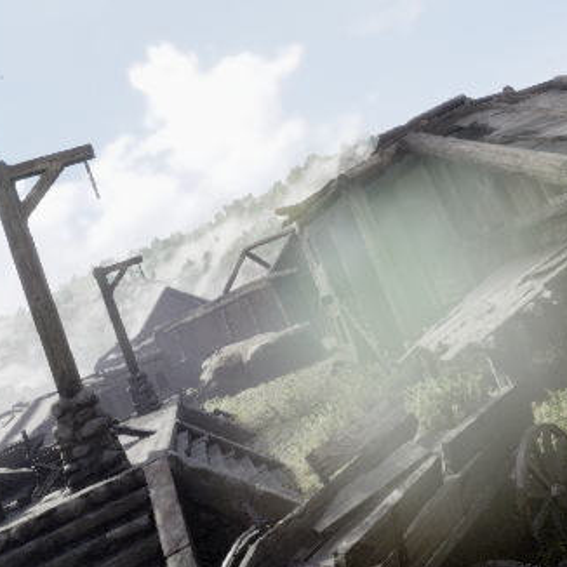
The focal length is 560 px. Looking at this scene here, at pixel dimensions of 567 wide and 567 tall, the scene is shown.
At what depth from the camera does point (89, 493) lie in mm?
7177

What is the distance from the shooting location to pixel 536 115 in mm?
12596

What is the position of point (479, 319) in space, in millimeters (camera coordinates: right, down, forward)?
(3224, 545, 9096)

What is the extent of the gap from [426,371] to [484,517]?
19.3 ft

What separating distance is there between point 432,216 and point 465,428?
10510 millimetres

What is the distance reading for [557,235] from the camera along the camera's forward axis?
10.3 metres

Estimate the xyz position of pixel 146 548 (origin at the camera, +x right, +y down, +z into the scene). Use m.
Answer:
(-1.49, 2.89, 6.65)

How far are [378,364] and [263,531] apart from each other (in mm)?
11817

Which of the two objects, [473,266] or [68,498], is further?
[473,266]

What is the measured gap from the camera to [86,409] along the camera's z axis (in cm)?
797

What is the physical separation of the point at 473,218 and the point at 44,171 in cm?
919

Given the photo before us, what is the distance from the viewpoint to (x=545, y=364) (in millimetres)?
10280

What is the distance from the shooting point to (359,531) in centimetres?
380

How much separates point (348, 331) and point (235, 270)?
24889 millimetres

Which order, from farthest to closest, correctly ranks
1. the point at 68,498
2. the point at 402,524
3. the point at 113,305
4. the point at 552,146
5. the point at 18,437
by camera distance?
the point at 18,437, the point at 113,305, the point at 552,146, the point at 68,498, the point at 402,524

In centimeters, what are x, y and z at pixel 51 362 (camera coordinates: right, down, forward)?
(-321, 105, 809)

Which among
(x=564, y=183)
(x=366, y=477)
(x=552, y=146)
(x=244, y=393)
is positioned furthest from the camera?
(x=244, y=393)

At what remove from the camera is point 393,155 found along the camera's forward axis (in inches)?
547

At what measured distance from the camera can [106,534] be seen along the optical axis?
676 centimetres

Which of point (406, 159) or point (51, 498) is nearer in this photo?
point (51, 498)

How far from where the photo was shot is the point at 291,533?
213 inches

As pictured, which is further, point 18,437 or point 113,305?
point 18,437

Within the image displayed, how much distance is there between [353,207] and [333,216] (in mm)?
1677
